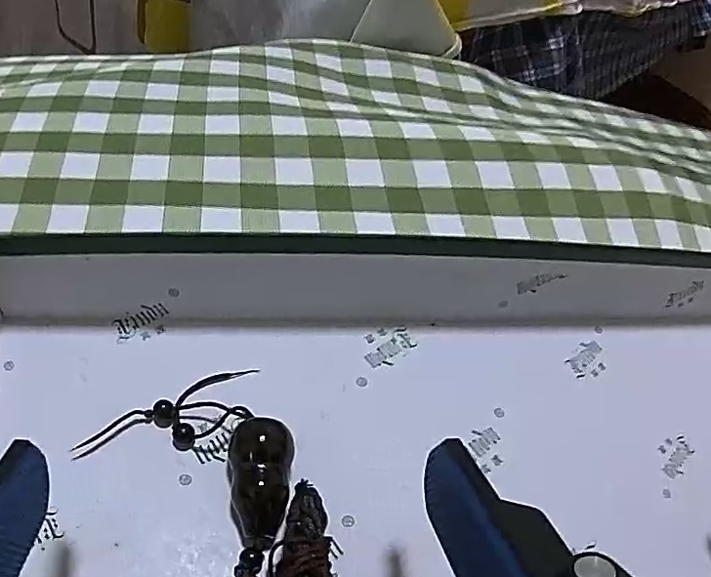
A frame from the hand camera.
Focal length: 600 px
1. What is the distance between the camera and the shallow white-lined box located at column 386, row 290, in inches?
7.3 inches
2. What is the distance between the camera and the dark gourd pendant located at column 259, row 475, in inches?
5.5 inches
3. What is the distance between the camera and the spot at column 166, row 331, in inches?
7.0 inches
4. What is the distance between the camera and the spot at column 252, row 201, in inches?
8.9 inches
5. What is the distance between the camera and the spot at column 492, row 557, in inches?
3.4 inches
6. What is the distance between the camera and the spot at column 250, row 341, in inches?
7.1 inches
